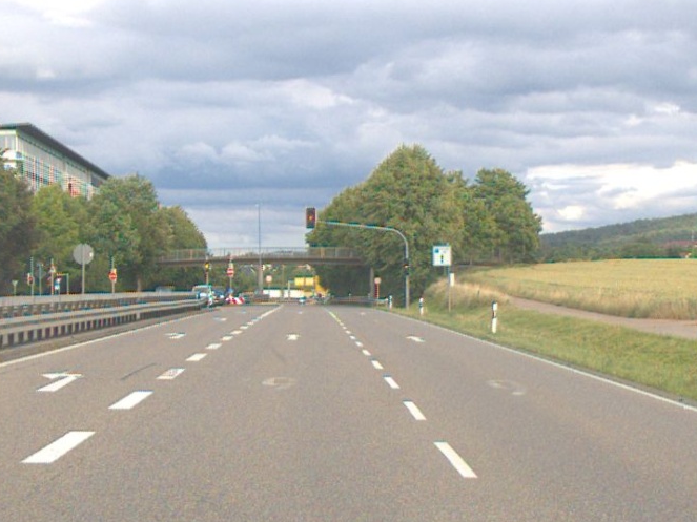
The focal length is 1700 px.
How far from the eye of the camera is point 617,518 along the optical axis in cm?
1124

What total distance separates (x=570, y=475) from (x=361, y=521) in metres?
3.43

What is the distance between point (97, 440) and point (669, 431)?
20.1 ft

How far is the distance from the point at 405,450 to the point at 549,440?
6.61 ft

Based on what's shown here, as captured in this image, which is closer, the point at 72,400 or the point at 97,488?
the point at 97,488

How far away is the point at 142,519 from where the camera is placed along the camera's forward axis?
10.8 m

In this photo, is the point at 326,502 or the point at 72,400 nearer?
the point at 326,502

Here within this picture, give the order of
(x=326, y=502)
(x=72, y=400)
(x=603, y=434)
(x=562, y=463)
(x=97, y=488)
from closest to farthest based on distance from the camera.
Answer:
(x=326, y=502)
(x=97, y=488)
(x=562, y=463)
(x=603, y=434)
(x=72, y=400)

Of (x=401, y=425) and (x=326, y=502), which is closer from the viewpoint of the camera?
(x=326, y=502)

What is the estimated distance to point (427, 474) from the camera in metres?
13.8

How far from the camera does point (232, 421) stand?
1883cm

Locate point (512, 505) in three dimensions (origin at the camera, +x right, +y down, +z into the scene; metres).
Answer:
(1.14, 1.63, 11.90)

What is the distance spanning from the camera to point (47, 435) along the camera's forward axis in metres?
17.1

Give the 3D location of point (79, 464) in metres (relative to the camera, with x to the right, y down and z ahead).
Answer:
(-2.29, 1.65, 14.39)

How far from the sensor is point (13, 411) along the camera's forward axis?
66.5ft

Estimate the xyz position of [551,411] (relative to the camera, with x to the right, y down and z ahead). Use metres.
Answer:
(2.49, 1.76, 20.94)

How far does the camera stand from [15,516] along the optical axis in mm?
11015

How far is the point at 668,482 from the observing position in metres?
13.4

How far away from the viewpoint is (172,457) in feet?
48.9

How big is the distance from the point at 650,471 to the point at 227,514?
4.45 m

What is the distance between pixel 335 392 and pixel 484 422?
540cm

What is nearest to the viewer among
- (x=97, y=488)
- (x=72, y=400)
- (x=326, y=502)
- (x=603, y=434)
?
(x=326, y=502)

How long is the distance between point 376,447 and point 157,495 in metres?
4.23
